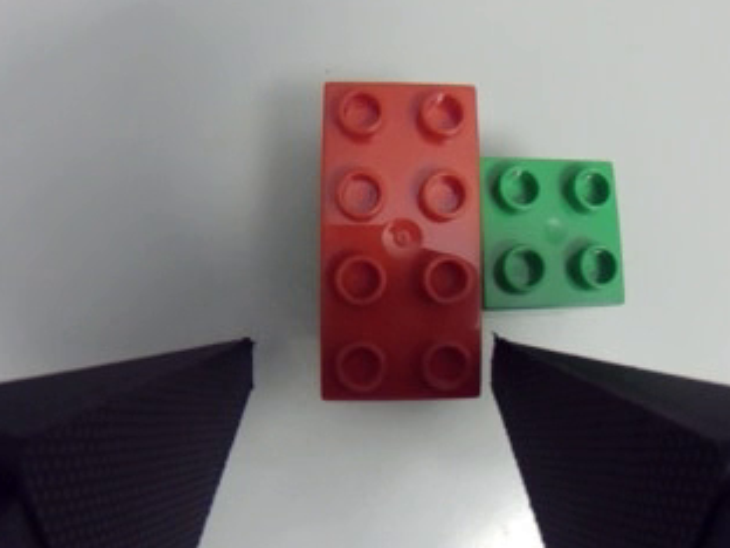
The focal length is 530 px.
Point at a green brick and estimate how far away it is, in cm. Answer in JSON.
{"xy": [558, 228], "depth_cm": 10.5}
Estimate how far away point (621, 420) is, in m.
0.062
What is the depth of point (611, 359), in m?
0.137
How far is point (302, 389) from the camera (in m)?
0.133
